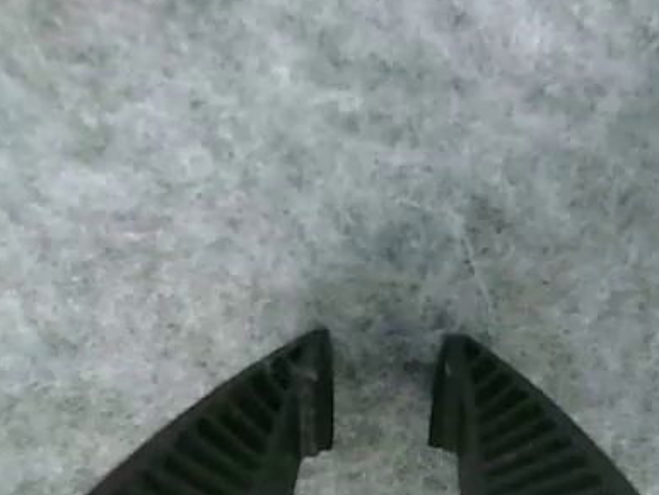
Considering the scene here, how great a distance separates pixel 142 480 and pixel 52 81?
0.185 ft

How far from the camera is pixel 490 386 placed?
0.109 meters

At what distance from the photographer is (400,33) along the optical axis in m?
0.108

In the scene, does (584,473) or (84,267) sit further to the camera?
(84,267)

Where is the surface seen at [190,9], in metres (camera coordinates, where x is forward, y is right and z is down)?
(0.108, -0.019, -0.033)

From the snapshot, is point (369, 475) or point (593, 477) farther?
point (369, 475)

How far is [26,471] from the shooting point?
5.00 inches

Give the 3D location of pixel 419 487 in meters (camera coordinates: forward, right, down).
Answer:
(0.126, 0.015, 0.039)

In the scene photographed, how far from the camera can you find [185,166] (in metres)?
0.114

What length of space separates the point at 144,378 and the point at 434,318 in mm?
46

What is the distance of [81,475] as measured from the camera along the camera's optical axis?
127 millimetres

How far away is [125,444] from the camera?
0.126 metres

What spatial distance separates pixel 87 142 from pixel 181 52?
0.019m

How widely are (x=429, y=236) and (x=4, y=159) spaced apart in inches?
2.44

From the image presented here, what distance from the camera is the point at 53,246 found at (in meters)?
0.117

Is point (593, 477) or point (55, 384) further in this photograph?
point (55, 384)

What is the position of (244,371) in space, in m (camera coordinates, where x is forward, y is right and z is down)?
(0.110, -0.012, 0.017)

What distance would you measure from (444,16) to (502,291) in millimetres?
42

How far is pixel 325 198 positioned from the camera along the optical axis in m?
0.114

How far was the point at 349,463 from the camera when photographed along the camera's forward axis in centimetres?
12.5
